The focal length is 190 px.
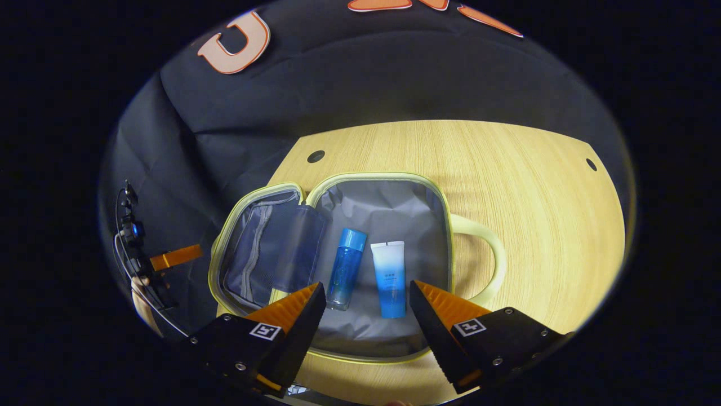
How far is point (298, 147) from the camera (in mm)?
552

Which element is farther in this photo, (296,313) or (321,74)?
(321,74)

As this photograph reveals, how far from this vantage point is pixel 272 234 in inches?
12.94

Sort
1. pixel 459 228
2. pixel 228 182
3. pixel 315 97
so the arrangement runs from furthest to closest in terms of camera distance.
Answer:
pixel 228 182
pixel 315 97
pixel 459 228

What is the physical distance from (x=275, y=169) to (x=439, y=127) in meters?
0.573

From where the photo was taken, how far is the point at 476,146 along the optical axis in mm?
327

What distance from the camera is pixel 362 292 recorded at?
0.779ft

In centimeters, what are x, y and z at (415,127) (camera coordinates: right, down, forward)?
(14.3, -23.9, 42.0)

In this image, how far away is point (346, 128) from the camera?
1.669 feet

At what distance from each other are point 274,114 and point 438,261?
0.569 metres

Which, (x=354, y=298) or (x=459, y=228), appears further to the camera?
(x=354, y=298)

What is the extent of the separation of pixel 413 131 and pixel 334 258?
0.386 metres

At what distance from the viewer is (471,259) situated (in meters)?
0.222

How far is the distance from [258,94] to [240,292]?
1.790ft

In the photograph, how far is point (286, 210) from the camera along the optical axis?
34.7 cm

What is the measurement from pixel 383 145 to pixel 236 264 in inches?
18.33

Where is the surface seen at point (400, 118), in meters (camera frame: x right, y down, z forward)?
(0.105, -0.269, 0.421)

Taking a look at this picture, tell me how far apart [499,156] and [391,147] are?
0.257 meters

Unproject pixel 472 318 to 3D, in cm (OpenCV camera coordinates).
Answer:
(6.6, 7.4, 7.2)

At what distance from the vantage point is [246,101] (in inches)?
13.87

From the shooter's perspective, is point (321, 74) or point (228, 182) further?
point (228, 182)

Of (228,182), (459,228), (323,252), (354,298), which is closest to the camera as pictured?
(459,228)

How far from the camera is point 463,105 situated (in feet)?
1.053
